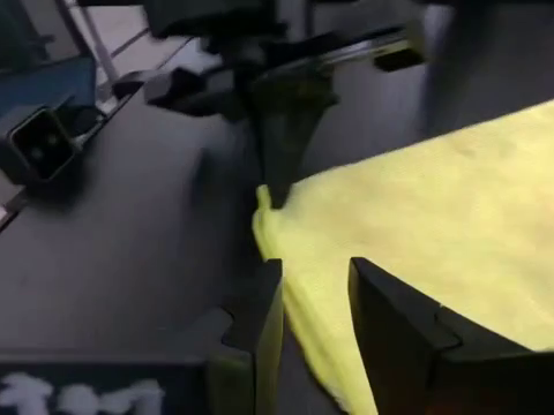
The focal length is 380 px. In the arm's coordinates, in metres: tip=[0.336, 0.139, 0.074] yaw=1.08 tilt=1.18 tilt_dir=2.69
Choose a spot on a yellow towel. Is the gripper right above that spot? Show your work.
Yellow towel: pixel (496, 211)
Going straight down, the gripper lands at: (322, 386)
Offset right in the image ~ 0.115 m
Offset up in the image ~ 0.100 m
Image right, in the arm's axes = (cos(yaw), sin(yaw)) = (cos(1.08), sin(1.08)) = (0.471, 0.882)
Image up, in the arm's axes = (-sin(yaw), cos(yaw)) = (-0.882, 0.471)
Move = offset right * image right + offset up * image up = 0.115 * (0.471, 0.882) + 0.100 * (-0.882, 0.471) = (-0.034, 0.149) m
Target = tip + move = (0.336, 0.139) + (-0.034, 0.149) = (0.302, 0.288) m
Length of the move = sqrt((-0.034)**2 + 0.149**2) = 0.153 m
Lined up (within 0.02 m)? 0.153 >= 0.02, so no
